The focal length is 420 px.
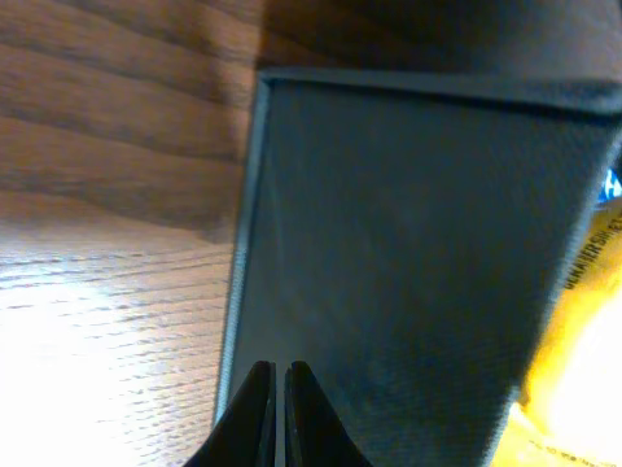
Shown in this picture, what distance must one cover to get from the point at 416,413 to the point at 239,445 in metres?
0.03

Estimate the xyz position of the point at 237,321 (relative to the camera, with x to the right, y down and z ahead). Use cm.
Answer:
(-2.3, 2.7, 13.1)

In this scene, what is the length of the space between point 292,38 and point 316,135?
0.03 metres

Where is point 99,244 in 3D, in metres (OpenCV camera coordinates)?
(-0.052, 0.003, 0.099)

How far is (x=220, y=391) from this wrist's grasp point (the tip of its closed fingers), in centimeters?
5.3

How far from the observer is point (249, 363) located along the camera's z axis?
0.12 metres

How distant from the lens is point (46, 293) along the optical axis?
0.10 meters

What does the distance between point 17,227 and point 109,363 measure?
46 millimetres

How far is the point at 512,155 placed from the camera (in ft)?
0.19

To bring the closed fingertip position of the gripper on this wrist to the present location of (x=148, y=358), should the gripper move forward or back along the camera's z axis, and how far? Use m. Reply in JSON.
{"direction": "forward", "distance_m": 0.024}

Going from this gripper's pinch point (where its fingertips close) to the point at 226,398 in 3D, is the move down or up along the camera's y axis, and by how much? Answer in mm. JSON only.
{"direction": "down", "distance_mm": 22}

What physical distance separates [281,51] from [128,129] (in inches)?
1.75

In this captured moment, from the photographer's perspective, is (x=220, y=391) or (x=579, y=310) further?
(x=220, y=391)

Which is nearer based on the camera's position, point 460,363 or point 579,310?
point 460,363

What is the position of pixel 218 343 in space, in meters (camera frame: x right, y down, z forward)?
(-0.030, 0.035, 0.131)

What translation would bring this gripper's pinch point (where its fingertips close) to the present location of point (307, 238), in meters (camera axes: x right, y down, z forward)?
(0.008, -0.033, 0.004)

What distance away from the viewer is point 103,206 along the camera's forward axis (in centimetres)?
9.6

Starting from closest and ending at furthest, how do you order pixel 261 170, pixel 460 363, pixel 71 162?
1. pixel 460 363
2. pixel 71 162
3. pixel 261 170

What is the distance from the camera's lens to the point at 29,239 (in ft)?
0.29

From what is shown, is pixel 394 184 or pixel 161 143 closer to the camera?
pixel 394 184

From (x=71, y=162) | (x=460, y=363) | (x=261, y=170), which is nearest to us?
(x=460, y=363)

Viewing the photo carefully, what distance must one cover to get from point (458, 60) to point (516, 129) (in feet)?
0.34

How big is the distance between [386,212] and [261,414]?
0.04m

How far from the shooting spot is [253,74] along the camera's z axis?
10.7 cm

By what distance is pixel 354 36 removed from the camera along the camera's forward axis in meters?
0.12

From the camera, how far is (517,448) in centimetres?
11.0

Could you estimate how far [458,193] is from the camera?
66 mm
